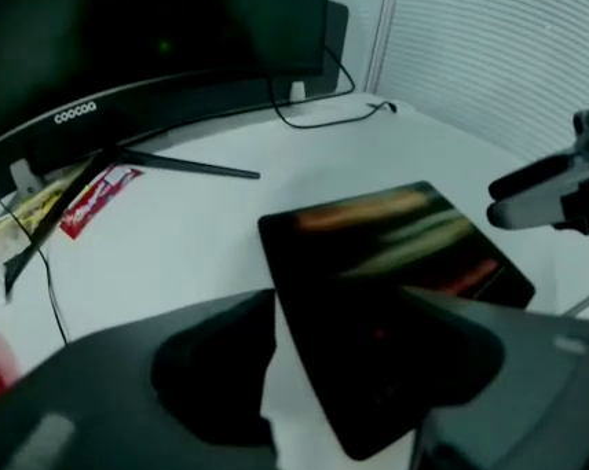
Q1. I want the one farther from the camera, the spot at (354,29) or the spot at (167,197).
A1. the spot at (354,29)

Q2. How far off is the spot at (339,68) from whoever took this picture?
A2. 0.413 m

Q3. Of the spot at (420,250) and the spot at (182,112), which sits deeper in the scene?
A3. the spot at (182,112)

